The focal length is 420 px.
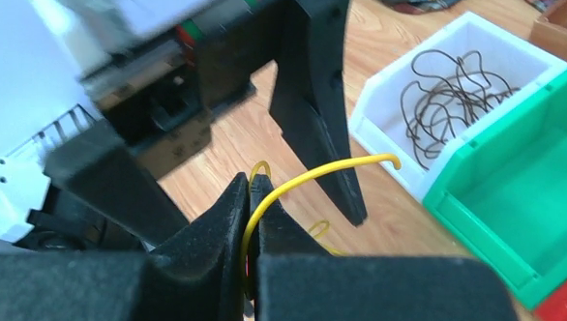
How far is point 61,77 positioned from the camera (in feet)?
2.12

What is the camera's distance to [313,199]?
47.4cm

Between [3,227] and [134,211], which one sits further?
[3,227]

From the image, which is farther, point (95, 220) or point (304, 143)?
point (95, 220)

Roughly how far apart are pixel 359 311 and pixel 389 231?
0.42 metres

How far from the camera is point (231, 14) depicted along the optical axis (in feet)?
0.43

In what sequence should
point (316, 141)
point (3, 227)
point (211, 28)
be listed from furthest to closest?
point (3, 227) → point (316, 141) → point (211, 28)

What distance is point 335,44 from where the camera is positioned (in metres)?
0.16

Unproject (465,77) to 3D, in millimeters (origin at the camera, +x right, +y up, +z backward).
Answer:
(210, 96, -478)

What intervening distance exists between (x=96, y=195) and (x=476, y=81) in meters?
0.46

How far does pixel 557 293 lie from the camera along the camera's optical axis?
319 mm

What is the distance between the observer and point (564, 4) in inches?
18.17

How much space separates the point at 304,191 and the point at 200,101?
328 millimetres

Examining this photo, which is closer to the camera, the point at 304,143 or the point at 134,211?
the point at 134,211

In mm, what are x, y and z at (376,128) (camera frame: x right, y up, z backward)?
(100, 35, -448)

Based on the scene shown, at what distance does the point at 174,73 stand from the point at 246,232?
0.240ft

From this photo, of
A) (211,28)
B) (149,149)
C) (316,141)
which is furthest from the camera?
(316,141)

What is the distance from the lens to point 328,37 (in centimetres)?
15.2

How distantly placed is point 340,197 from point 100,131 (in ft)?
0.40

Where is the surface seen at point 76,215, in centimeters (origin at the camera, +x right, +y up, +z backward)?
(-19.6, -5.2, -39.2)

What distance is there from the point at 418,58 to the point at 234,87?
0.33 meters

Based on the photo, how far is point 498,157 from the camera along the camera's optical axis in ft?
1.33

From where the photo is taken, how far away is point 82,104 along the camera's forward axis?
692mm
